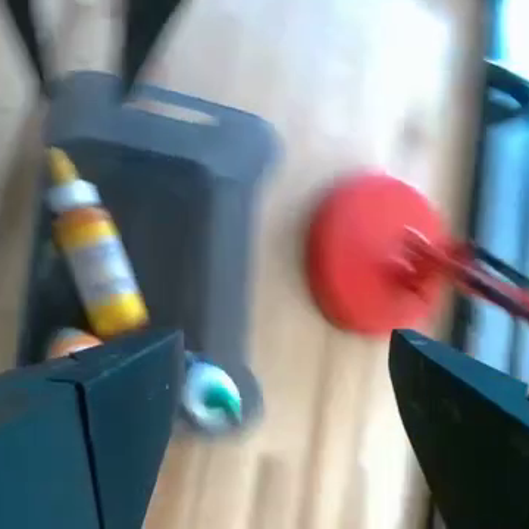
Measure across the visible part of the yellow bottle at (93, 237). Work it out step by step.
True span ≈ 3.4 cm
Edge pixels: (63, 251), (115, 229)
Span in pixels = √((115 − 63)² + (251 − 229)²) = 56 px
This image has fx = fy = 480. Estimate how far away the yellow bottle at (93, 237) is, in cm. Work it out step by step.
Depth = focal length × true span / span in pixels = 480 × 3.4 / 56 = 29.1 cm
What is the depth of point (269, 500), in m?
0.373
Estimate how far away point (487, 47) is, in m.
0.516
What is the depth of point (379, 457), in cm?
42.4
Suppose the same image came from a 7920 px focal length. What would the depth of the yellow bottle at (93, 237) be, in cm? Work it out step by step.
Depth = focal length × true span / span in pixels = 7920 × 3.4 / 56 = 480.9 cm
